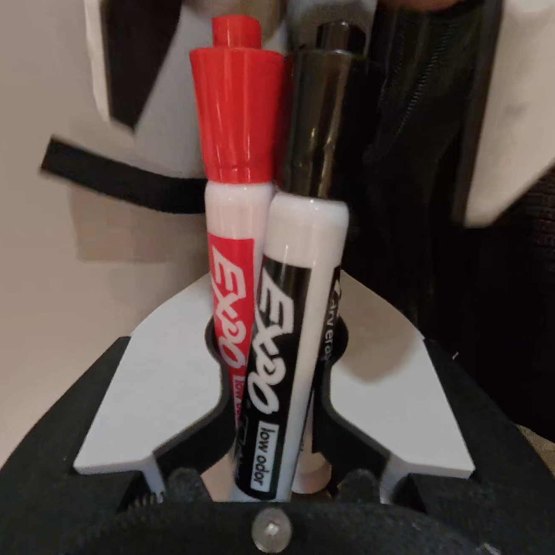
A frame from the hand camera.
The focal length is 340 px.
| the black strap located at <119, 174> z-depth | 15 cm |
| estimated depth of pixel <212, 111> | 7 cm |
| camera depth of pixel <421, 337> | 9 cm |
